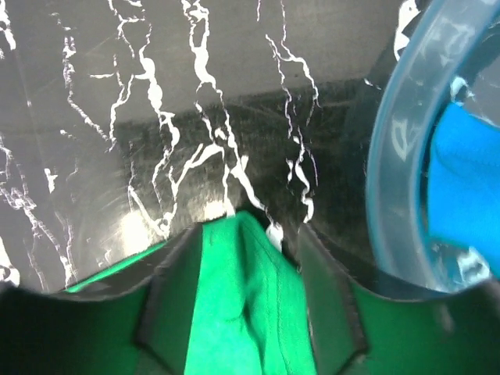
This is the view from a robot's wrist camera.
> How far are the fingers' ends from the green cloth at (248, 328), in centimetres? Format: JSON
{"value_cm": 7.4}
